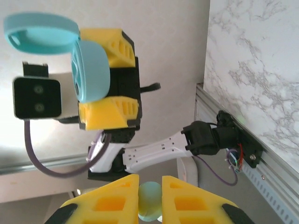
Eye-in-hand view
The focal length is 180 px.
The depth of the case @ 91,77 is 11 centimetres.
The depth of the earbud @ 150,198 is 9 centimetres.
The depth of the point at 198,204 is 7 centimetres.
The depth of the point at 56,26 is 10 centimetres.
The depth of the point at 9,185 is 197 centimetres.
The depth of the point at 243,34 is 44 centimetres.
